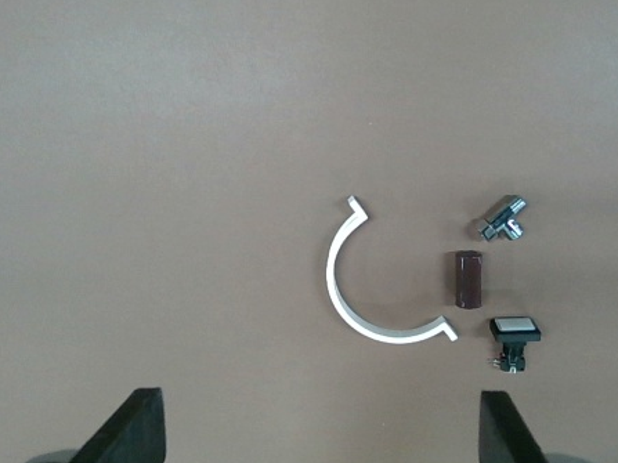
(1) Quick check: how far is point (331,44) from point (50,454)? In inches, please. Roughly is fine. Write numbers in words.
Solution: twenty-three inches
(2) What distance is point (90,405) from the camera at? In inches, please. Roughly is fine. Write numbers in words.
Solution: twenty-seven inches
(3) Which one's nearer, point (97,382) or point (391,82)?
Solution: point (391,82)
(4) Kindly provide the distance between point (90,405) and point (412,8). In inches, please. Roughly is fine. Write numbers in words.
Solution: twenty-three inches
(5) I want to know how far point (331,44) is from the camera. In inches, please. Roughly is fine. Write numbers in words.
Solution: twenty-two inches
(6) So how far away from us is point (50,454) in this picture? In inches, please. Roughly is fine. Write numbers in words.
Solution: twenty-seven inches
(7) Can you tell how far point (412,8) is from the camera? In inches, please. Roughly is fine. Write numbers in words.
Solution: twenty-two inches
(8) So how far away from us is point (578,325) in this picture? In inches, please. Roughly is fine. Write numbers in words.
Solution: twenty-four inches
